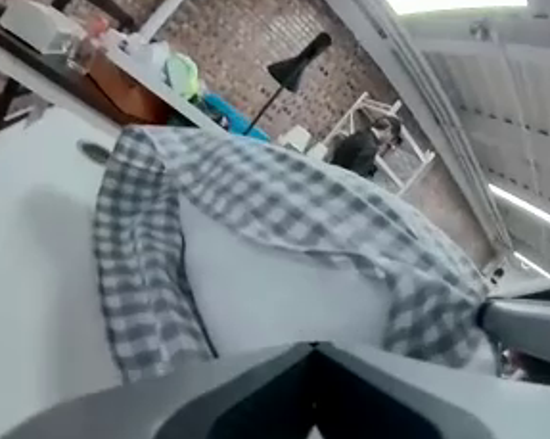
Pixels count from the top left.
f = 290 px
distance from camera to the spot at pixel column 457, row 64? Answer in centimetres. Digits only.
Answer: 272
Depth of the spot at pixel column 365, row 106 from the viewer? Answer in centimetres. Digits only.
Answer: 308
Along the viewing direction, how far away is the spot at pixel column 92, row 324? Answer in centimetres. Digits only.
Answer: 18
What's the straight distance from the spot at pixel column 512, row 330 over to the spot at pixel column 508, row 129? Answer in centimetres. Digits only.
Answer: 407
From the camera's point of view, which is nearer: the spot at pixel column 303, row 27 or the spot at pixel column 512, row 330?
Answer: spot at pixel column 512, row 330
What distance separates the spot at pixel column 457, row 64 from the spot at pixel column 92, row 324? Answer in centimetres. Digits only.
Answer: 386
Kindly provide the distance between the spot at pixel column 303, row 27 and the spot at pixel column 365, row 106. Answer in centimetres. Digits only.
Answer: 111
